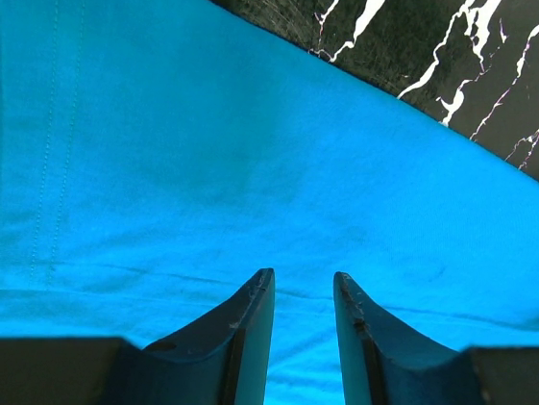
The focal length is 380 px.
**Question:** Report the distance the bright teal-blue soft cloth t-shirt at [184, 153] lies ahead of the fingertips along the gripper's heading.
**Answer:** The bright teal-blue soft cloth t-shirt at [184, 153] is 1.8 inches ahead.

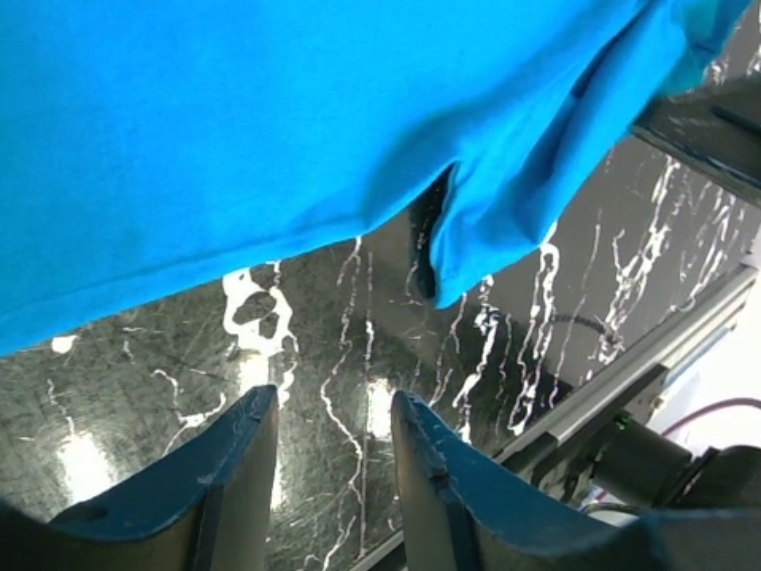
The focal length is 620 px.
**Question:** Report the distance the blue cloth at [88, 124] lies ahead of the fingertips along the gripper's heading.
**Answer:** The blue cloth at [88, 124] is 1.8 inches ahead.

